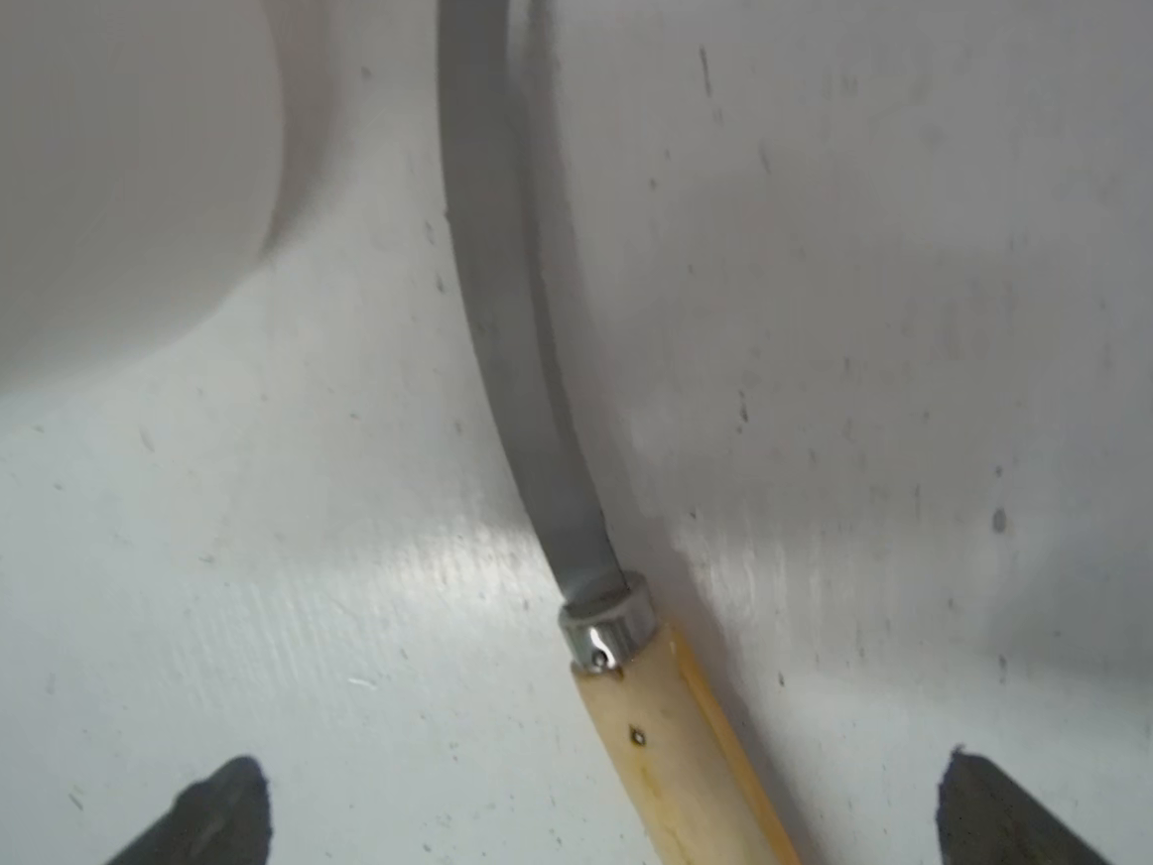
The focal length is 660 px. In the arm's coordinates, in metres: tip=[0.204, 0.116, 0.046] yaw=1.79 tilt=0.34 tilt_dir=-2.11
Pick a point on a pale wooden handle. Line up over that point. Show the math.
Pale wooden handle: at (721, 844)
Spot straight below the gripper: (589, 712)
Offset right in the picture ≈ 0.023 m
Offset up in the picture ≈ -0.018 m
Picture right, in the arm's axes = (cos(yaw), sin(yaw)) = (cos(1.79), sin(1.79)) = (-0.217, 0.976)
Picture up, in the arm's axes = (-sin(yaw), cos(yaw)) = (-0.976, -0.217)
Move = offset right × picture right + offset up × picture up = 0.023 × (-0.217, 0.976) + (-0.018) × (-0.976, -0.217) = (0.013, 0.026) m
Target = tip + move = (0.204, 0.116) + (0.013, 0.026) = (0.217, 0.142) m
Distance to move = √(0.013² + 0.026²) = 0.029 m
Already lined up (within 0.02 m)? 0.029 ≥ 0.02, so no
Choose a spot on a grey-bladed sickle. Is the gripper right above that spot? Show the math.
Grey-bladed sickle: at (510, 327)
Spot straight below the gripper: (589, 712)
Offset right in the picture ≈ -0.016 m
Offset up in the picture ≈ 0.057 m
Picture right, in the arm's axes = (cos(yaw), sin(yaw)) = (cos(1.79), sin(1.79)) = (-0.217, 0.976)
Picture up, in the arm's axes = (-sin(yaw), cos(yaw)) = (-0.976, -0.217)
Move = offset right × picture right + offset up × picture up = -0.016 × (-0.217, 0.976) + 0.057 × (-0.976, -0.217) = (-0.052, -0.028) m
Target = tip + move = (0.204, 0.116) + (-0.052, -0.028) = (0.152, 0.088) m
Distance to move = √((-0.052)² + (-0.028)²) = 0.059 m
Lined up (within 0.02 m)? 0.059 ≥ 0.02, so no
